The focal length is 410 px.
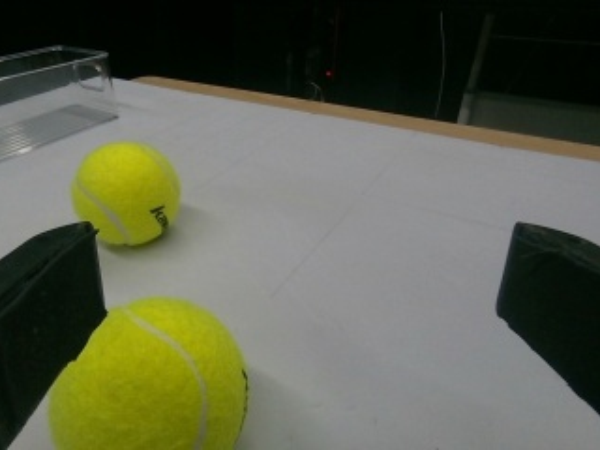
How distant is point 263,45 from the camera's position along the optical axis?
1349 mm

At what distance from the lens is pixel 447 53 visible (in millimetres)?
1470

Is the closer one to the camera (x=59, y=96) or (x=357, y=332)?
(x=357, y=332)

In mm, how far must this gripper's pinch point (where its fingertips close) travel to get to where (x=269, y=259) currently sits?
143

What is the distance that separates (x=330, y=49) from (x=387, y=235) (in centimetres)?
170.8

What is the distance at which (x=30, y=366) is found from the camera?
2.38 inches

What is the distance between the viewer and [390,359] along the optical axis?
195 millimetres

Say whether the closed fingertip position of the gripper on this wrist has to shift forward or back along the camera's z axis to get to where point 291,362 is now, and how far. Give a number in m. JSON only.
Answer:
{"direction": "forward", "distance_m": 0.078}

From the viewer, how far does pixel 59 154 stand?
0.380 m

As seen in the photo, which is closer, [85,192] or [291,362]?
[291,362]

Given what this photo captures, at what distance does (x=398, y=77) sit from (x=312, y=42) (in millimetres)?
463

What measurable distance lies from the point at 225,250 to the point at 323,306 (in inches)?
3.03

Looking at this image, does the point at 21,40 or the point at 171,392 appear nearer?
the point at 171,392

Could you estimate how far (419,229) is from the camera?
0.935 ft

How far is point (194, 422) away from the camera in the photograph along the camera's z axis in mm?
113

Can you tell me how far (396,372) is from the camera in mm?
189

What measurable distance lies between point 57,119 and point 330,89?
1611 mm

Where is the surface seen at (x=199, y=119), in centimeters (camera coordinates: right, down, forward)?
(-11.7, -12.3, 46.6)

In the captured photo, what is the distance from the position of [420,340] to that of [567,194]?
0.209 metres

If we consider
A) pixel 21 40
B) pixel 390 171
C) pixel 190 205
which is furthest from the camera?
pixel 21 40

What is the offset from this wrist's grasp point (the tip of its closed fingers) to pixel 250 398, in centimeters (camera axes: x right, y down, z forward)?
(-2.1, 6.8, 6.1)

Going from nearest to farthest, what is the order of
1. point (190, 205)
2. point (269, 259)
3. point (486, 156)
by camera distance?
point (269, 259) < point (190, 205) < point (486, 156)

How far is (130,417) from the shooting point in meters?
0.107

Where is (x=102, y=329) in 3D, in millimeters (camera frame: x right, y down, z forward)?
(-61, 32, 120)

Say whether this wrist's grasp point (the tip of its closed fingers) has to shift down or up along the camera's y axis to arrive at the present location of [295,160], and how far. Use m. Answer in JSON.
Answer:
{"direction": "up", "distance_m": 0.066}

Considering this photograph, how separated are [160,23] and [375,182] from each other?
3.730 ft

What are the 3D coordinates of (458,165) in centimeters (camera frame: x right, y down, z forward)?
(13.8, -5.2, 36.9)
